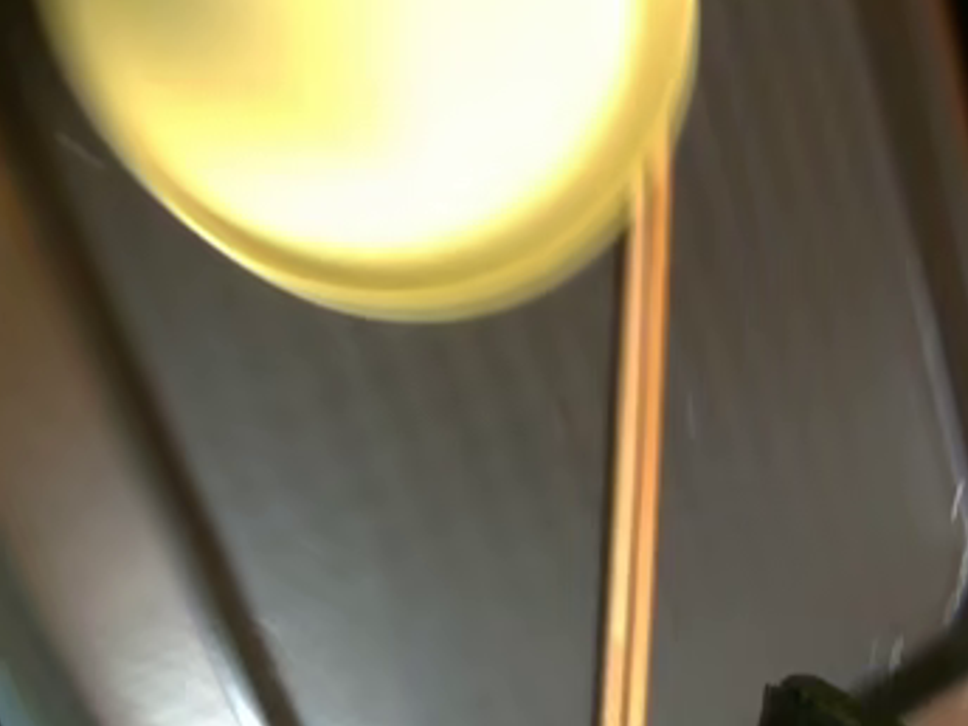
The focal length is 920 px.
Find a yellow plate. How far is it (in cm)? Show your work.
Location: (381, 71)
Endpoints: (88, 109), (682, 109)
Apparent span = 682 - 88 = 594 px
True span: about 17.7 cm
Distance = focal length * true span / apparent span = 920 * 17.7 / 594 = 27.4 cm
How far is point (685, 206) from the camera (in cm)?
30.7
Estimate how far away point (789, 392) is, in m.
0.33
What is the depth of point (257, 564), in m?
0.28
